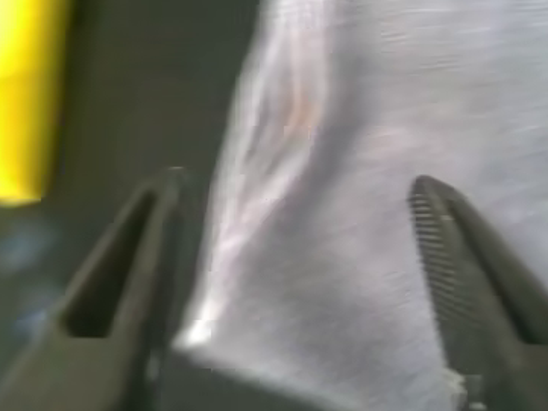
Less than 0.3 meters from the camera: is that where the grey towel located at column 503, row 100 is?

Yes.

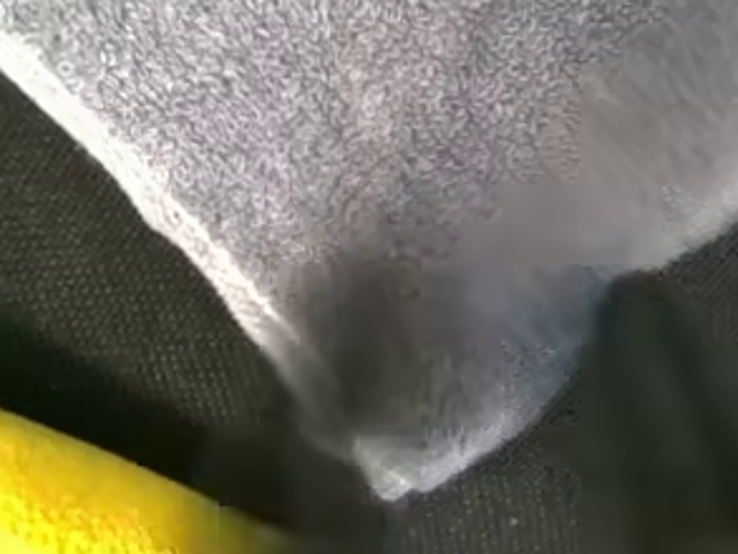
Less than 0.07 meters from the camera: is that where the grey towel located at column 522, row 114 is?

No.

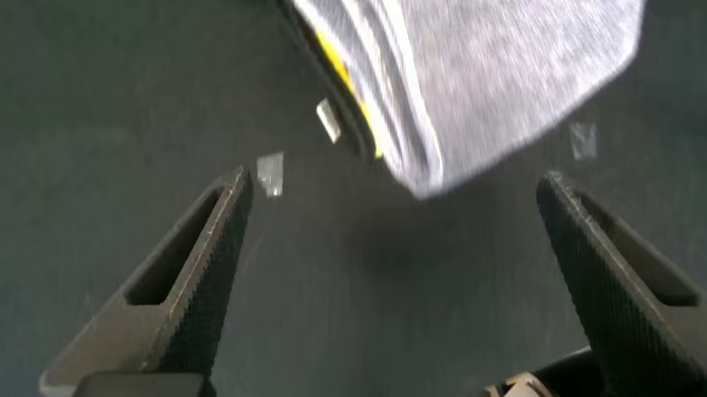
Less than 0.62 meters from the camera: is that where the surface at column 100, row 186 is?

Yes.

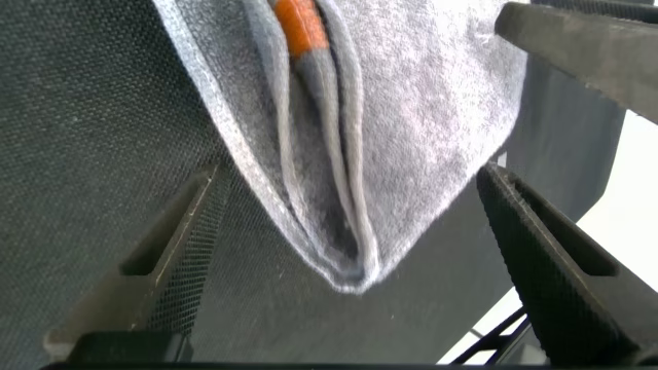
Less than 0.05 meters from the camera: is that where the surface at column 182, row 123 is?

No.

